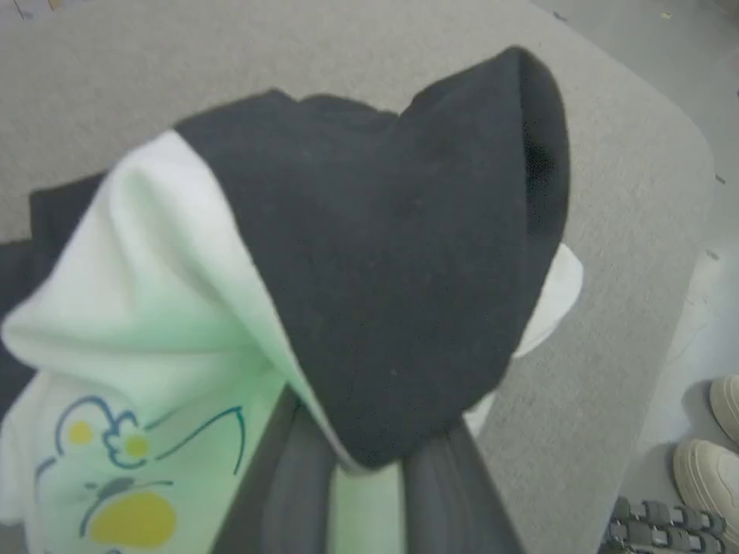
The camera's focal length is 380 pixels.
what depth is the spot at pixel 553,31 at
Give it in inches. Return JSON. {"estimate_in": 16.6}
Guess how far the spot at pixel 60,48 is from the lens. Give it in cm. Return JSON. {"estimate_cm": 23.5}
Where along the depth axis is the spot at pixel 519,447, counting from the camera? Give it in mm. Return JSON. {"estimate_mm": 199}
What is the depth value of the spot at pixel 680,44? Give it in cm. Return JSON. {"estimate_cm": 161.5}
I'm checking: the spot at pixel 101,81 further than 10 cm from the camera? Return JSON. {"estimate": true}
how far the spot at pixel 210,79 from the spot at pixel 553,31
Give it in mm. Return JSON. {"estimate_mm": 387}
